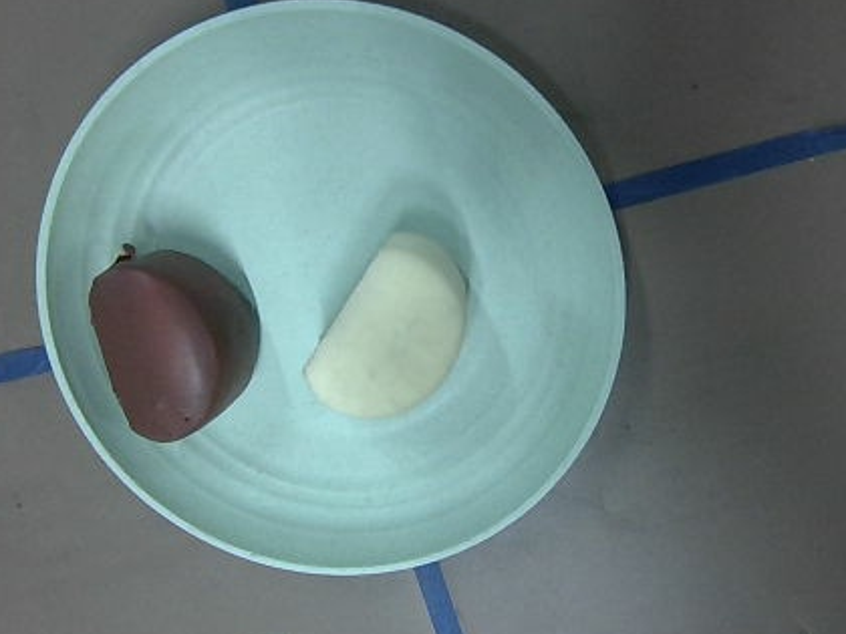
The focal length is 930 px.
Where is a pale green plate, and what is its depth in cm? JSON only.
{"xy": [287, 133], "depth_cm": 32.3}
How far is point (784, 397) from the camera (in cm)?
35.1
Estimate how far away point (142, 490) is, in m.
0.33
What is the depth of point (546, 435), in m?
0.34
